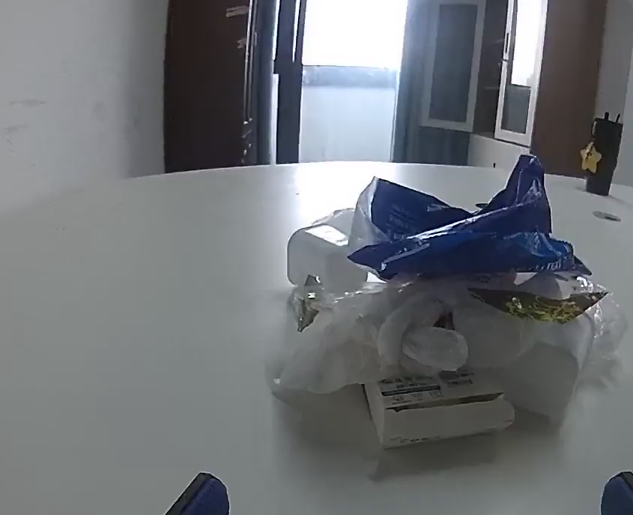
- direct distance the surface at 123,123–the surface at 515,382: 187 cm
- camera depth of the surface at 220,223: 70 cm
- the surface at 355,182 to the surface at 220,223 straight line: 38 cm
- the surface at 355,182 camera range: 99 cm
